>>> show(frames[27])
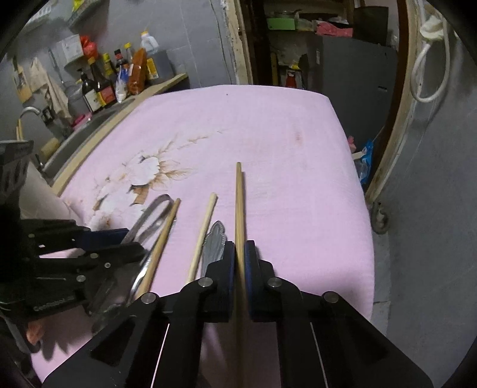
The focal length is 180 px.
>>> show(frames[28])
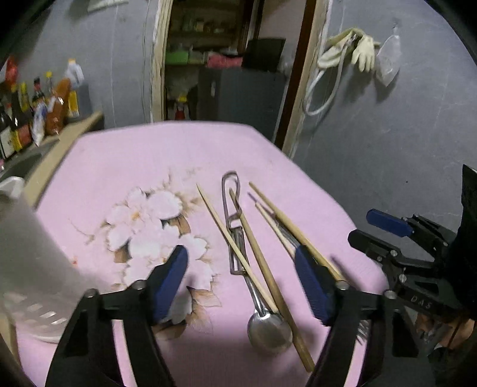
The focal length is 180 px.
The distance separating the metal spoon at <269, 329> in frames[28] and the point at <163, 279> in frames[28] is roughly 10.6 cm.
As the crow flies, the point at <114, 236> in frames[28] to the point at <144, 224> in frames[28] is 3.8 cm.
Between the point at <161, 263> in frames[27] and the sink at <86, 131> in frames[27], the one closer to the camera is the point at <161, 263> in frames[27].
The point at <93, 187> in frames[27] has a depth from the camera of 22.6 cm.
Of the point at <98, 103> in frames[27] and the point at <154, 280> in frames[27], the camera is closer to the point at <154, 280> in frames[27].
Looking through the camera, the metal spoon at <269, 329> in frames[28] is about 12.4 cm away.
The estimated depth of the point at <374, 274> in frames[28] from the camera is 17.1 cm.
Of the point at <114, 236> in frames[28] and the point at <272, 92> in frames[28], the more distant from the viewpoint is the point at <272, 92> in frames[28].
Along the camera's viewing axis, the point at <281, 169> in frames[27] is 17.6 cm out.
